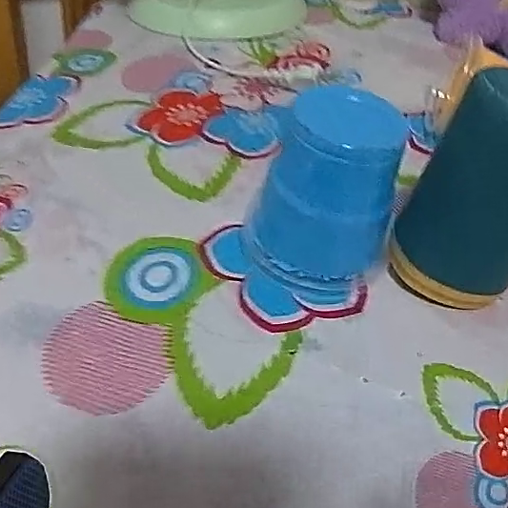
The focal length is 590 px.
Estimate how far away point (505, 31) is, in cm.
50.1
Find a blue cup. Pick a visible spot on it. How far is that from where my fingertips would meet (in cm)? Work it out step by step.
Where the fingertips would meet: at (285, 441), depth ≈ 13.1 cm
Blue cup: at (320, 215), depth ≈ 25.4 cm
Ahead = object depth - fingertip depth = 25.4 - 13.1 = 12.3 cm
Right of the fingertips ≈ 1.5 cm
Down from the fingertips ≈ -6.7 cm
Distance = sqrt(ahead^2 + right^2 + down^2) = sqrt(12.3^2 + 1.5^2 + (-6.7)^2) = 14.1 cm
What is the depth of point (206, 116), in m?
0.383
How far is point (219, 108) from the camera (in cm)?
39.3
